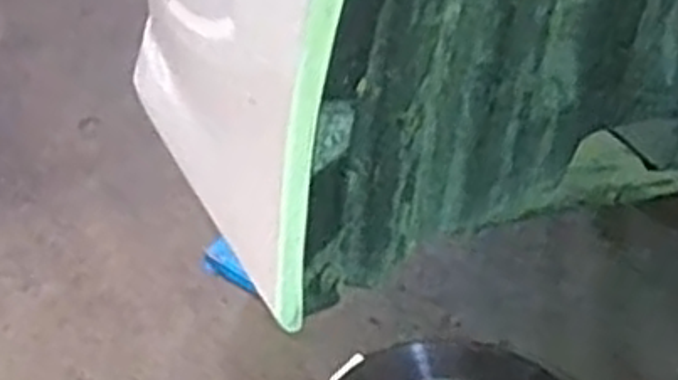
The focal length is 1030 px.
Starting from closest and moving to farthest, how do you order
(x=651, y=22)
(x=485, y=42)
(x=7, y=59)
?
1. (x=485, y=42)
2. (x=651, y=22)
3. (x=7, y=59)

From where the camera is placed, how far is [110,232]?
1273 millimetres

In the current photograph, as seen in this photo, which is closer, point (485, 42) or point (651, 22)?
point (485, 42)

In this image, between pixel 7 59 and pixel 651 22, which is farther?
pixel 7 59

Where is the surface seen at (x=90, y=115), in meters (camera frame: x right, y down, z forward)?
(-0.347, -0.104, 1.424)

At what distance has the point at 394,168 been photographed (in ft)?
1.892

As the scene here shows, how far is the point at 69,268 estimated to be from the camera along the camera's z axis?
4.026ft

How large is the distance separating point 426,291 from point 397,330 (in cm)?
9.2

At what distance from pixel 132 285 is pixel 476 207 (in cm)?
63.3

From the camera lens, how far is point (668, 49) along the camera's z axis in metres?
0.650

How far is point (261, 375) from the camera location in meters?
1.088

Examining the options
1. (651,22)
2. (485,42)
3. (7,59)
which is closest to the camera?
(485,42)

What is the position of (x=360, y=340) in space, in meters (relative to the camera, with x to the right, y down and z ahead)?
(0.024, 0.168, 1.149)

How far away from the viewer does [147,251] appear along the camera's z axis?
48.81 inches

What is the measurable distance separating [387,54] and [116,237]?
0.821 meters

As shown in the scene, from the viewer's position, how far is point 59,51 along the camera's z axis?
151.7 cm

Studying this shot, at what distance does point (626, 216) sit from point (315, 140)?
0.818 meters

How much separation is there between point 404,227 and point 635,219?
2.196 ft

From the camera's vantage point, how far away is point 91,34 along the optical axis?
5.007 feet

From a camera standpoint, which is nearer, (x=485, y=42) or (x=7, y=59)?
(x=485, y=42)

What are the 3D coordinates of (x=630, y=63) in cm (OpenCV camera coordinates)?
(17.5, -7.6, 64.9)

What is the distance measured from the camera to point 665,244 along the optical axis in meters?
1.206

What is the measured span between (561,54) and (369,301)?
60.0cm
